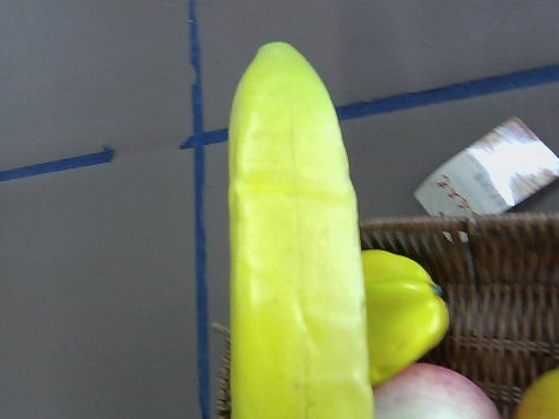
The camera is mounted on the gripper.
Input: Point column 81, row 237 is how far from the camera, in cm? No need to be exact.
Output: 46
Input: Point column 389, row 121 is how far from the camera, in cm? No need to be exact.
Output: 35
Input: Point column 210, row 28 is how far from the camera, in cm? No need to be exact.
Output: 42
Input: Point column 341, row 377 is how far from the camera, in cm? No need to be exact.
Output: 12
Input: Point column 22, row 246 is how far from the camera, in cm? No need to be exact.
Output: 49
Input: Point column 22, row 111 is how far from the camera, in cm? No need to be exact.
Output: 51
